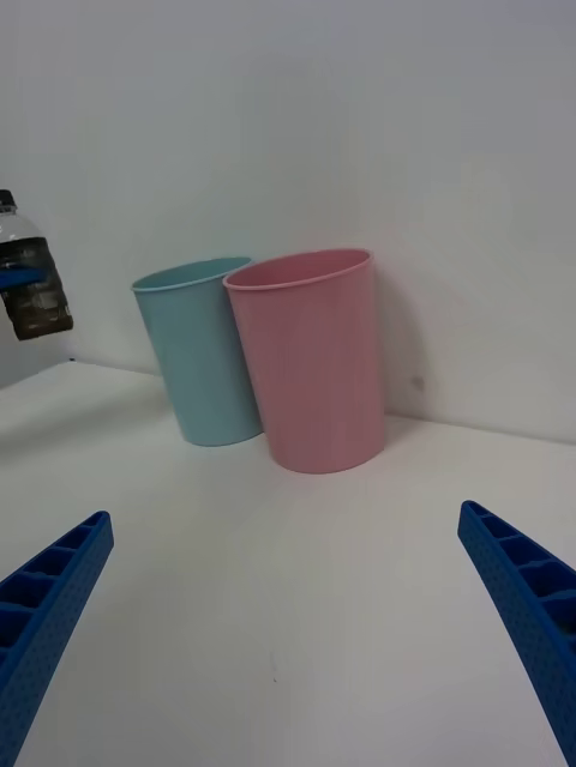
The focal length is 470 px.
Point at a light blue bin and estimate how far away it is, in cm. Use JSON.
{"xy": [191, 324], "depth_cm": 55.9}
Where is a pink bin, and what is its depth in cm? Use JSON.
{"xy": [311, 342], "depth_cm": 46.4}
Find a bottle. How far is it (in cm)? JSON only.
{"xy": [45, 307], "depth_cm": 52.4}
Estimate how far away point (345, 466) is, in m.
0.54
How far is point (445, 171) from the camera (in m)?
0.46
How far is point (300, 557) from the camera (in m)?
0.42
